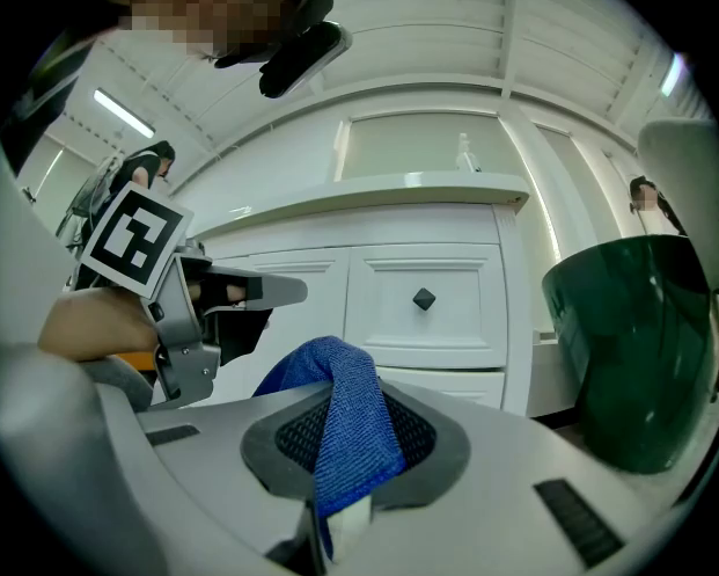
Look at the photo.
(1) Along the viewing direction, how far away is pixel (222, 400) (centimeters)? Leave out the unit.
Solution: 34.8
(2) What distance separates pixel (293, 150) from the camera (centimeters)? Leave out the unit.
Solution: 136.0
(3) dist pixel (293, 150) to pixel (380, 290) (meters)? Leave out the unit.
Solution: 1.811
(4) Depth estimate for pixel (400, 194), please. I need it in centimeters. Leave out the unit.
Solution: 32.5
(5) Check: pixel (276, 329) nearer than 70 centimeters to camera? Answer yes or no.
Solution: Yes.
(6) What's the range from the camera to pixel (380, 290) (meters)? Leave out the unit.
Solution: 0.318
